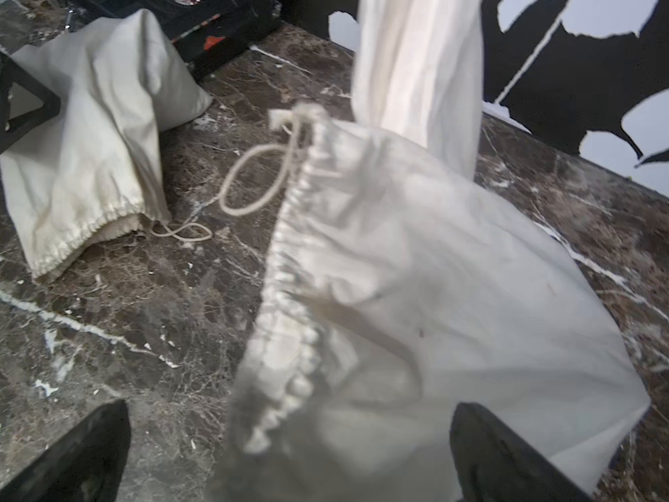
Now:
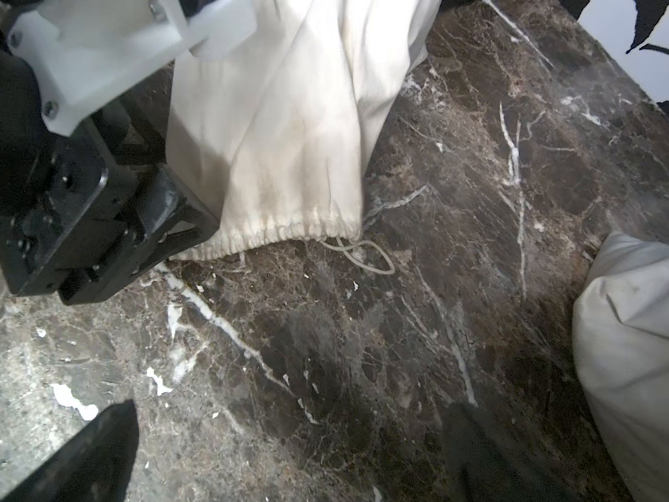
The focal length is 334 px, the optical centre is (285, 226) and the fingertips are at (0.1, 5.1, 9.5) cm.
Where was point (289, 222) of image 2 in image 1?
[95, 219]
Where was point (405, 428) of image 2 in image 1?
[245, 343]
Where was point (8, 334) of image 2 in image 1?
out of view
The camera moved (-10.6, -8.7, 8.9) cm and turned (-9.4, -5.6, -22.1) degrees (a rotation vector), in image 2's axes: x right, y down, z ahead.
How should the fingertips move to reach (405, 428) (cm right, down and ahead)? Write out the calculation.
Match in image 1: (245, 343)
Lens distortion: small
Without the rotation = (245, 343) rotated by (9.4, 5.6, 22.1) degrees = (249, 268)
Disparity in y = 268 - 428 = -160 px
Pixels from centre = 268 - 226 = 42 px
Depth = (focal length * move down - pixels from centre * move ahead) / disparity = (334 * (-8.7) - 42 * 8.9) / (-160) = (-2905.8 - 373.8) / (-160) = -3279.6 / (-160) = 20.5 cm
Right of the camera ~ 7.3 cm
Down from the camera ~ 11.6 cm
From the fingertips = (right, down, depth) - fingertips = (7.3, 11.6, 20.5) - (0.1, 5.1, 9.5) = (7.2, 6.5, 11.0) cm
Between the fingers? no
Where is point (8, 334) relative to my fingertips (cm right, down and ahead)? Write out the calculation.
Match in image 1: out of view, so can't triangulate
Depth ~ 19.3 cm
Right of the camera ~ -16.1 cm
Down from the camera ~ 5.8 cm
From the fingertips = (right, down, depth) - fingertips = (-16.1, 5.8, 19.3) - (0.1, 5.1, 9.5) = (-16.2, 0.7, 9.8) cm
Between the fingers? no
